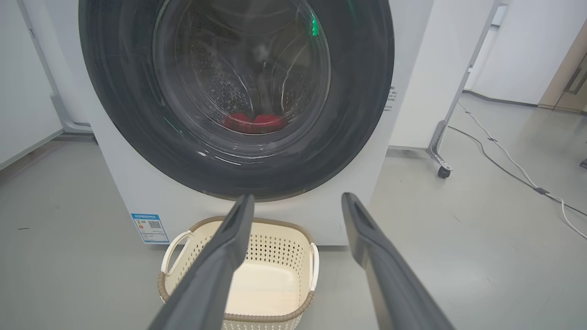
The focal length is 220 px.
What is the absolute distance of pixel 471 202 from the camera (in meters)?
0.936

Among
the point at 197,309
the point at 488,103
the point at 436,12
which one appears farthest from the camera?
the point at 488,103

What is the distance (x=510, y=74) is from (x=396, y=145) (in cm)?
257.3

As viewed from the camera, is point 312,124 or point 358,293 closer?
point 312,124

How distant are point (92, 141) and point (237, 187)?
1073 mm

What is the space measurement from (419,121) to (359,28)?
905 mm

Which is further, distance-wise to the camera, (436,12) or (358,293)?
(436,12)

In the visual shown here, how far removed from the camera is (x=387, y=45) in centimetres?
32.3

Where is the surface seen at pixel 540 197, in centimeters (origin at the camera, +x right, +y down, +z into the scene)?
(117.1, 10.6, 101.9)

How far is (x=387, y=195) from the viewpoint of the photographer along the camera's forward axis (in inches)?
36.45

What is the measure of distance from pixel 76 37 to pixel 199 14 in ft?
0.648

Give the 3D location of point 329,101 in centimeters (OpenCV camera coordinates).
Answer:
(6.3, -13.6, 41.1)

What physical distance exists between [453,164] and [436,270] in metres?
0.809

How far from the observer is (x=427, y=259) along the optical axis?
0.670 metres

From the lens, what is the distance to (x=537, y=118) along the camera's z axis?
230.1cm

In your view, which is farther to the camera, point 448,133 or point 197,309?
point 448,133

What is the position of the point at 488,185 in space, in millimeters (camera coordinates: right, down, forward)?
(938, 50, 1065)

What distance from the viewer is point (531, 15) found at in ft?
7.028

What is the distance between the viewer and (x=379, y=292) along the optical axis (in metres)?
0.064

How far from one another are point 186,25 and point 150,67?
0.317ft

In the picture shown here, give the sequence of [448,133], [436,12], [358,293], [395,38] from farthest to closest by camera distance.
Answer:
[448,133]
[436,12]
[358,293]
[395,38]

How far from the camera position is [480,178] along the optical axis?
1.120 metres

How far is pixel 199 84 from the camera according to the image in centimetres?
46.0
